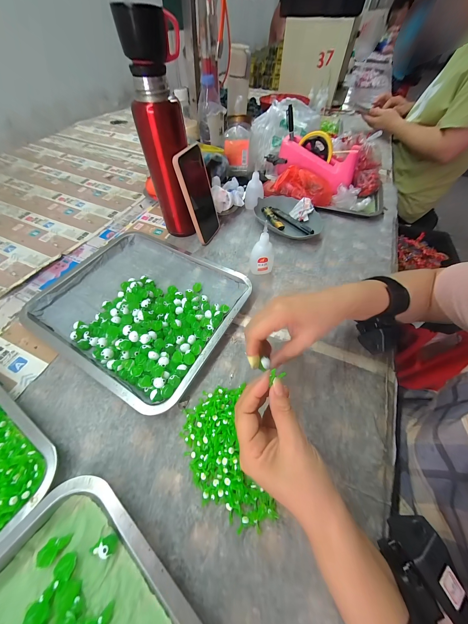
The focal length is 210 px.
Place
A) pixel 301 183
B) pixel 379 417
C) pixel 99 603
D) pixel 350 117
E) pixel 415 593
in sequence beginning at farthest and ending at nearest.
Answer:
pixel 350 117 → pixel 301 183 → pixel 379 417 → pixel 99 603 → pixel 415 593

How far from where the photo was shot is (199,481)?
0.750ft

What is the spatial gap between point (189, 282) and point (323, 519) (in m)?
0.349

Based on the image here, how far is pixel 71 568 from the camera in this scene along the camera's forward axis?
0.188 metres

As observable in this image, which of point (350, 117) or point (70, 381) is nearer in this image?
point (70, 381)

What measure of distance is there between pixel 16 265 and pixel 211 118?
0.567 meters

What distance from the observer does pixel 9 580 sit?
0.188 metres

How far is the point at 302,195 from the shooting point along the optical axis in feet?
1.616

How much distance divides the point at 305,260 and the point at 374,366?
0.230 metres

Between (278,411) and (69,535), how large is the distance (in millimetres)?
240

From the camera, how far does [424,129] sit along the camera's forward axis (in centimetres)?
71.3

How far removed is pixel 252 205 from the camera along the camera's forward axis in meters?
0.523

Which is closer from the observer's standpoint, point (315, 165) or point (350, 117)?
point (315, 165)

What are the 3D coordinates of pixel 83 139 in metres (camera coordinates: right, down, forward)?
(-0.543, -0.623, 0.750)

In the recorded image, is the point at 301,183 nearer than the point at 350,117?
Yes

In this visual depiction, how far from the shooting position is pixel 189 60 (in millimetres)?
543

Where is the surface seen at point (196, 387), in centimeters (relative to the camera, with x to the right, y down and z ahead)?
(-5.1, 10.3, 28.5)

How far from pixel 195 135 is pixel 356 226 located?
48.3 cm

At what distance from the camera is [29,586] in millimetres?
187

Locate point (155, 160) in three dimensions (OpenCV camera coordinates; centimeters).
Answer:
(-13.7, -26.4, 36.1)

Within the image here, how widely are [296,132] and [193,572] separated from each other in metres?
0.830

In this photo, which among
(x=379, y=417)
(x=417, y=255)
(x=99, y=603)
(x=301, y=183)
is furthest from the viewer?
(x=417, y=255)

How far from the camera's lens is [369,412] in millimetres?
268
